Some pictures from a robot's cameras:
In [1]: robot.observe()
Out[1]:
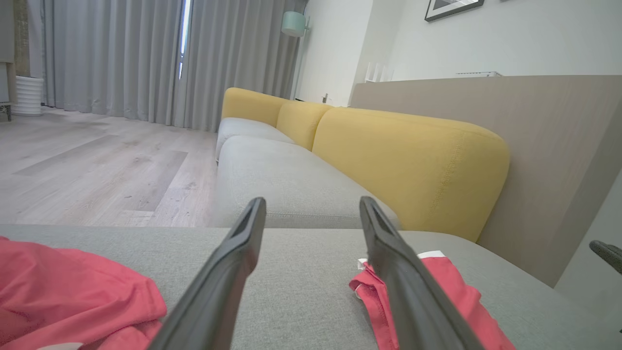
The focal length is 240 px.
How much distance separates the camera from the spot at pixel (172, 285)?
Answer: It's roughly 0.259m from the lens.
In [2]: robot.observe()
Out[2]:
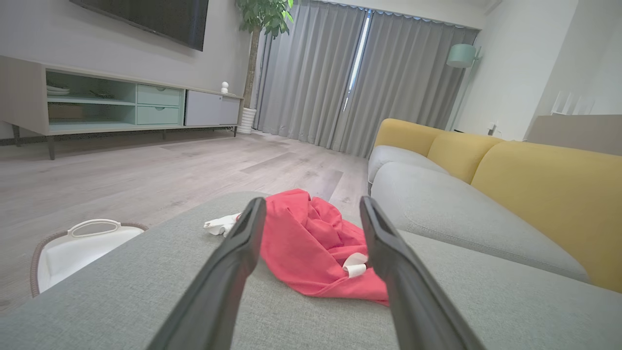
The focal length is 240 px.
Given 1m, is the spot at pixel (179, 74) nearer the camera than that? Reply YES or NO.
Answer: NO.
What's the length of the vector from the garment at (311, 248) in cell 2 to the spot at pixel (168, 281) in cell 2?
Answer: Close to 0.161m.
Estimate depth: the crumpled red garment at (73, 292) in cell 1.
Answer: Roughly 0.195m from the viewpoint.
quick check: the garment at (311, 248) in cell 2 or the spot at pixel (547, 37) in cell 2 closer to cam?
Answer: I'd say the garment at (311, 248) in cell 2.
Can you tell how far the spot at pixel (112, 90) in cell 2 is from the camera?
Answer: The camera is 1.616m from the spot at pixel (112, 90) in cell 2.
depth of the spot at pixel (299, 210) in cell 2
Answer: It's 0.302m away.
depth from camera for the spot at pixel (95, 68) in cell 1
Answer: Roughly 2.618m from the viewpoint.
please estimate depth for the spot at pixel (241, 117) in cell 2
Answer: The camera is 2.956m from the spot at pixel (241, 117) in cell 2.
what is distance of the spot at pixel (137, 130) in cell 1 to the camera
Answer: Depth: 2.485m.
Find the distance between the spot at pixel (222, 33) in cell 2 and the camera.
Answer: The depth is 2.651m.
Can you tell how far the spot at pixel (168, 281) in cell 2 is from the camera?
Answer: I'd say 0.255m.
